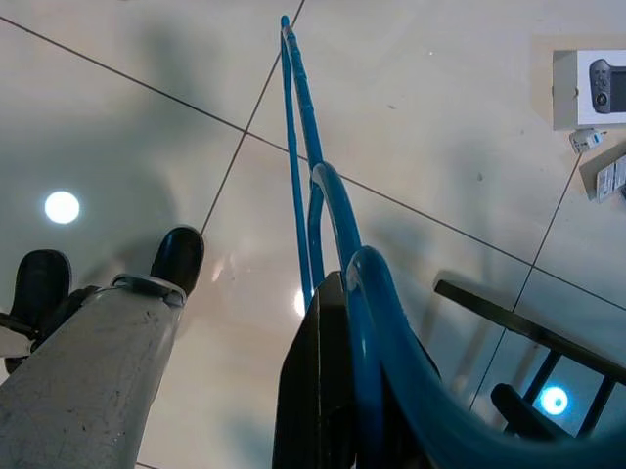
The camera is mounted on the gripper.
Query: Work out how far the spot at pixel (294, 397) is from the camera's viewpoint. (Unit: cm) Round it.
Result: I'd say 7 centimeters.
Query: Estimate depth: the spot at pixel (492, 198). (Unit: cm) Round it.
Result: I'd estimate 73 centimeters.
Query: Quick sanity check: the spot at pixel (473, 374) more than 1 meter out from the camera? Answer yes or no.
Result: no
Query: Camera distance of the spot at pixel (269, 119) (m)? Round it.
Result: Its depth is about 0.65 meters.
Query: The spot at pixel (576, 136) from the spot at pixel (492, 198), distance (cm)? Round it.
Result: They're about 19 centimeters apart.
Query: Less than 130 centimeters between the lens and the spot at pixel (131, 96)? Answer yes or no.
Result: yes
